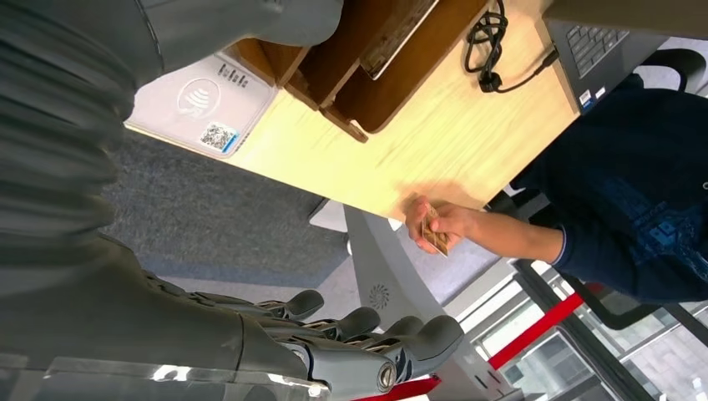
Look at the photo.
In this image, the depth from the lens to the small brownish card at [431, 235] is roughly 1.7 ft.
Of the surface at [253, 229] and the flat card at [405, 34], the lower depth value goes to the flat card at [405, 34].
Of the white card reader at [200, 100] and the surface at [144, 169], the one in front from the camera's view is the white card reader at [200, 100].
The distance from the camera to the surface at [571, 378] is 9.8 ft.
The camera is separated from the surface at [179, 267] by 5.1 ft.
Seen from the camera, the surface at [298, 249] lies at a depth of 6.0 ft.
